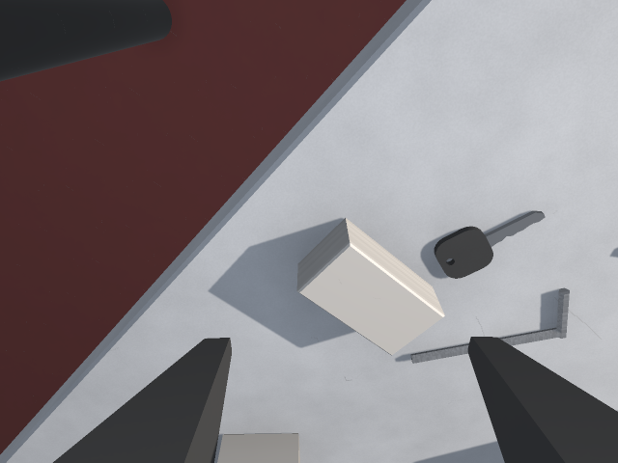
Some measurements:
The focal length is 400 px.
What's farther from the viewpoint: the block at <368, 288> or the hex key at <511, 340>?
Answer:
The hex key is more distant.
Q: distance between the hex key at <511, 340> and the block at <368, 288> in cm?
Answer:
roughly 9.6cm
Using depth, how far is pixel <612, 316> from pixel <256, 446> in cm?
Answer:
The distance is about 21.2cm.
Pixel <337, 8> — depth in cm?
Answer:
85.3cm.
